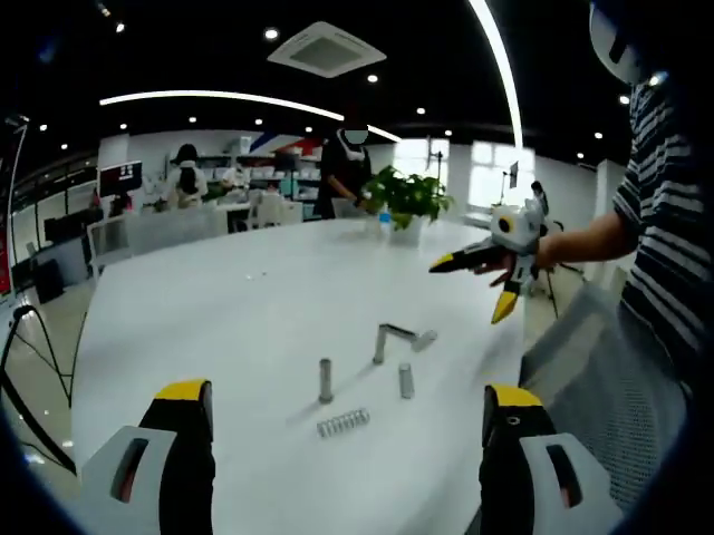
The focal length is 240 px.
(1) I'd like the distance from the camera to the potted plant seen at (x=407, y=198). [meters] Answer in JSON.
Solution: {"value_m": 0.929}
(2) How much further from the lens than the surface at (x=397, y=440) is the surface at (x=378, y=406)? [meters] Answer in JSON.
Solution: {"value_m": 0.044}
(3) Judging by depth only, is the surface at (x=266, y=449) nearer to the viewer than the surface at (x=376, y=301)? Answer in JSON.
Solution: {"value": true}
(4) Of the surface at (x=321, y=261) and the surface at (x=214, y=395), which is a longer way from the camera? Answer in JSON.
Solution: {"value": "surface at (x=321, y=261)"}
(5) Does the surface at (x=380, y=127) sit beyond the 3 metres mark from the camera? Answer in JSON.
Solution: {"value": true}
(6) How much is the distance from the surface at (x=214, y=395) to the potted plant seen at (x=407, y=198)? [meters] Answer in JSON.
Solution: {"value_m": 0.932}
